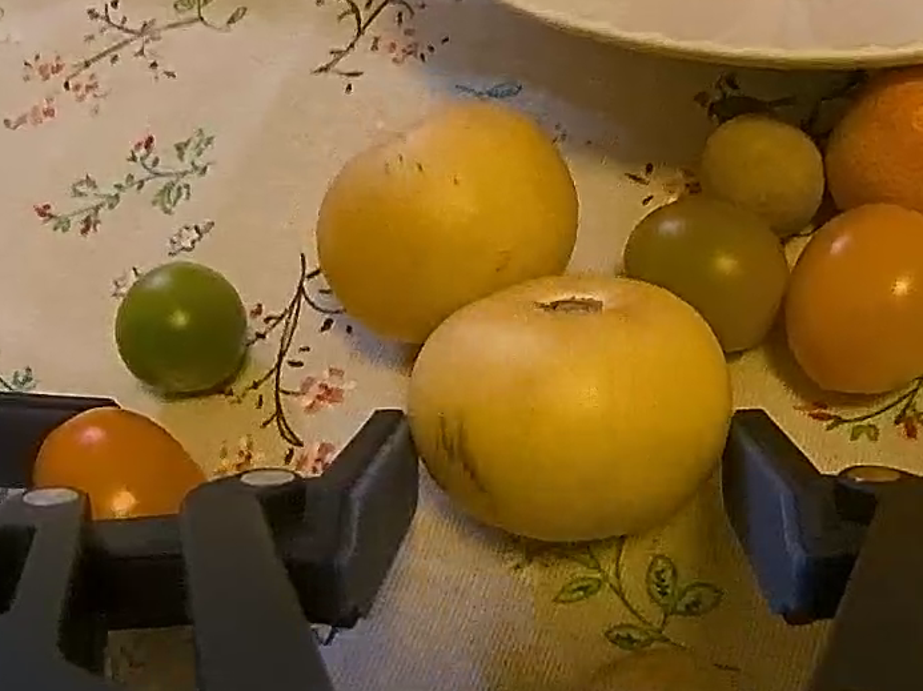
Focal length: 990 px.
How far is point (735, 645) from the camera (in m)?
0.151
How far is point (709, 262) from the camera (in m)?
0.182
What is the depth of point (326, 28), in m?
0.274
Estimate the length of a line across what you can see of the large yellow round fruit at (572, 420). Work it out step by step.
Real size ~ 3.9 cm
Opposite edges: (548, 278), (592, 538)
Apparent size = sqrt((592 - 548)**2 + (538 - 278)**2) = 264 px
